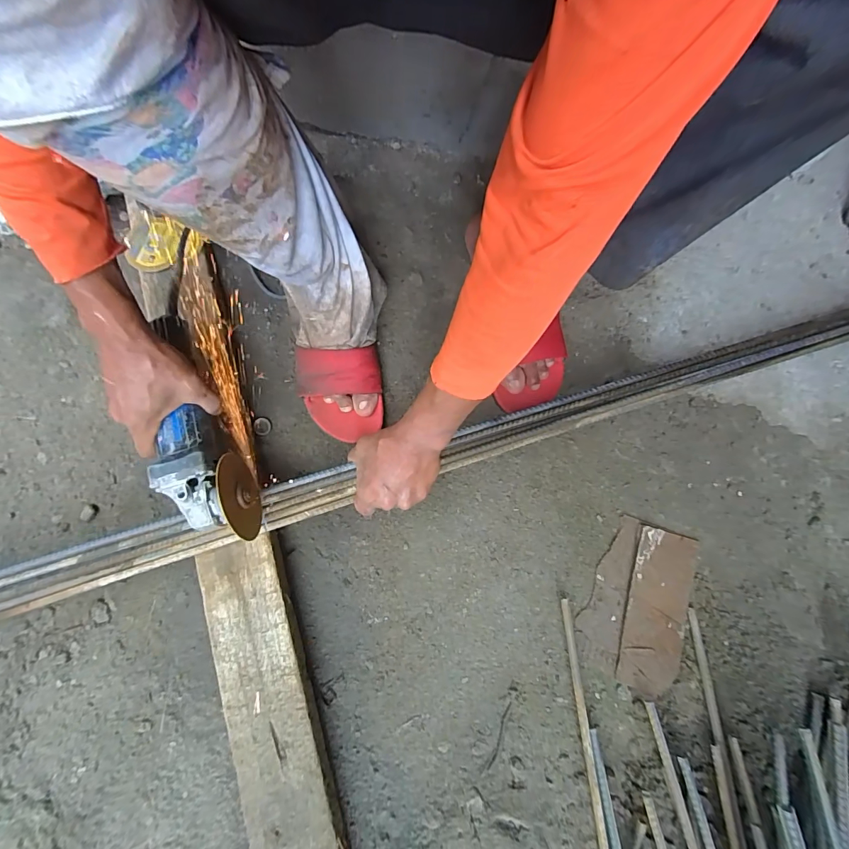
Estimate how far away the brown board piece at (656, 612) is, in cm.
50.9
